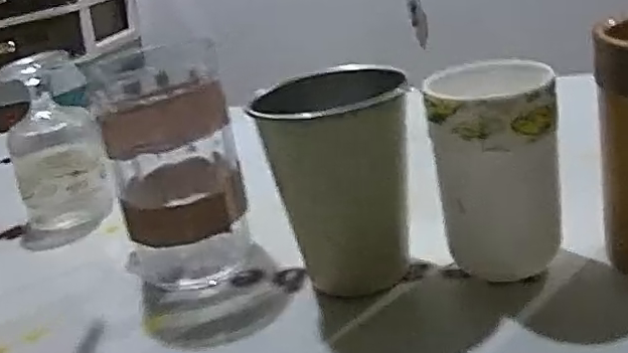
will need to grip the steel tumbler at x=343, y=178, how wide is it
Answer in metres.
I'd say 0.064 metres.
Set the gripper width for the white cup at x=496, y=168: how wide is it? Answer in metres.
Maybe 0.056 metres.
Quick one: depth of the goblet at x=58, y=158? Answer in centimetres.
The camera is 48.9 centimetres from the goblet at x=58, y=158.
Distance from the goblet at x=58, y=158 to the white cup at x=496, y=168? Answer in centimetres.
33.3 centimetres or so.
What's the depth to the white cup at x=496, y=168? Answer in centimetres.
Roughly 32.9 centimetres from the viewpoint.
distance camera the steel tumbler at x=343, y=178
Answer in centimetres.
Close to 34.1 centimetres.
